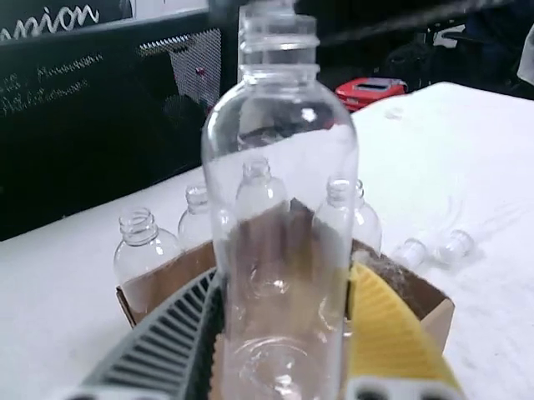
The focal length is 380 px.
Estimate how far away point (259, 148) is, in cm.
10.8
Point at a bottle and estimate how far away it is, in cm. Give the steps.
Location: (147, 247)
Opposite edges: (115, 257), (167, 264)
Apparent size = sqrt((167 - 115)^2 + (264 - 257)^2) = 52 px
Physical size ≈ 3.0 cm
Distance from the camera = focal length * physical size / apparent size = 380 * 3.0 / 52 = 21.9 cm
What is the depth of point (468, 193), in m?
0.388
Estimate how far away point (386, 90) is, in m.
1.606
